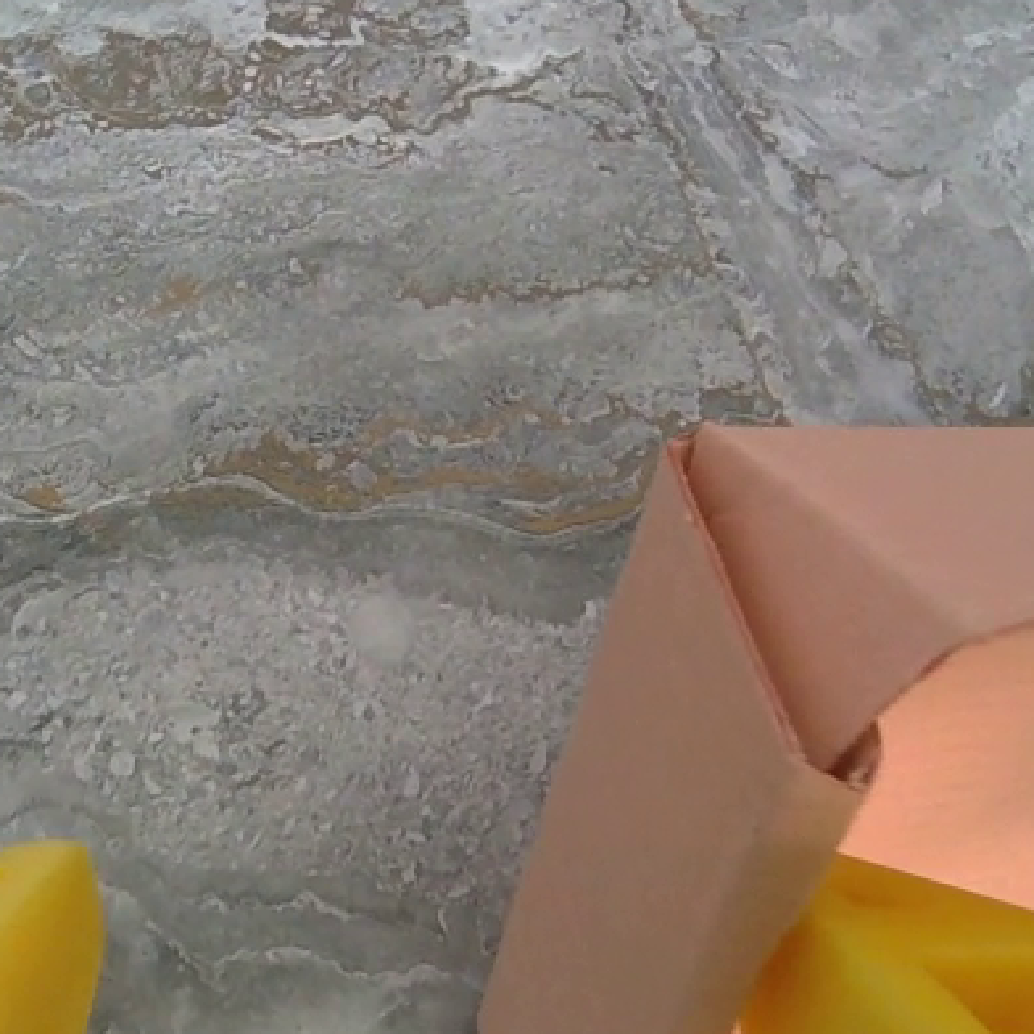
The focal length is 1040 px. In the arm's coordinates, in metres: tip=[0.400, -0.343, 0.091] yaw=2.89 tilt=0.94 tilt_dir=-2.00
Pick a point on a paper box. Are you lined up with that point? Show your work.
Paper box: pixel (929, 652)
Where the gripper would land, going straight down: (299, 955)
Error right in the picture ≈ 0.024 m
Error up in the picture ≈ 0.011 m
Picture right, in the arm's axes = (cos(yaw), sin(yaw)) = (cos(2.89), sin(2.89)) = (-0.969, 0.249)
Picture up, in the arm's axes = (-sin(yaw), cos(yaw)) = (-0.249, -0.969)
Move = error right · picture right + error up · picture up = 0.024 · (-0.969, 0.249) + 0.011 · (-0.249, -0.969) = (-0.026, -0.005) m
New position = tip + move = (0.400, -0.343) + (-0.026, -0.005) = (0.374, -0.348) m
Length of the move = √((-0.026)² + (-0.005)²) = 0.026 m
Lined up (within 0.02 m)? 0.026 ≥ 0.02, so no
